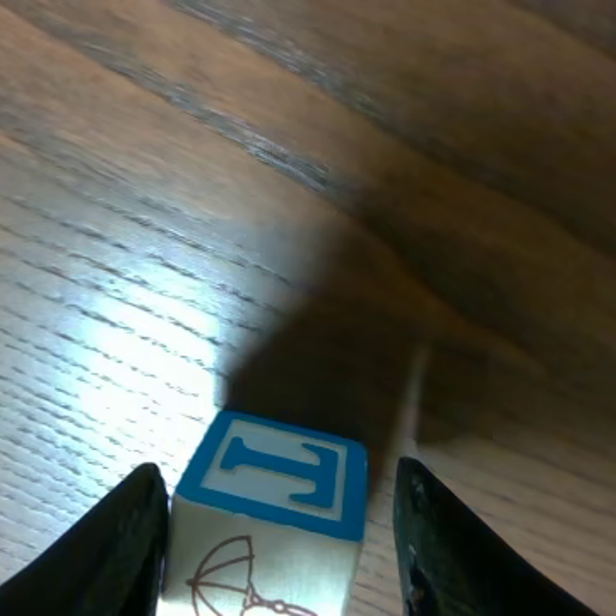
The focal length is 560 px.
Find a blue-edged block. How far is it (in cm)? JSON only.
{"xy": [267, 505], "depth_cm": 8.4}
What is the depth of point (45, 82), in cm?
10.0
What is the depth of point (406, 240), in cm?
9.7
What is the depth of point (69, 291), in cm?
11.1
